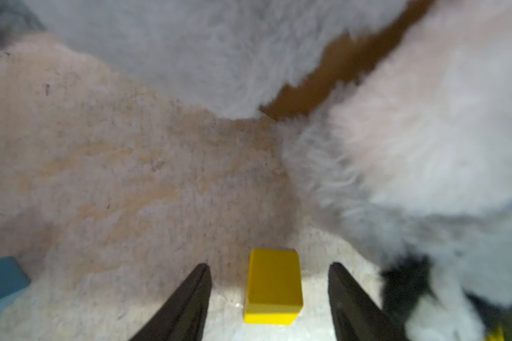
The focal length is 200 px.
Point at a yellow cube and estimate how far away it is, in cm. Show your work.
Location: (274, 297)
Opposite edges: (247, 285), (301, 288)
Apparent span = √((301 − 247)² + (288 − 285)²) = 54 px
Actual span ≈ 2.8 cm
Distance from the camera = focal length × actual span ÷ apparent span = 200 × 2.8 ÷ 54 = 10.4 cm
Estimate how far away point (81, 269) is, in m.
0.11
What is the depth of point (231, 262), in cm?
11.7
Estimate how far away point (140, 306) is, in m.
0.11
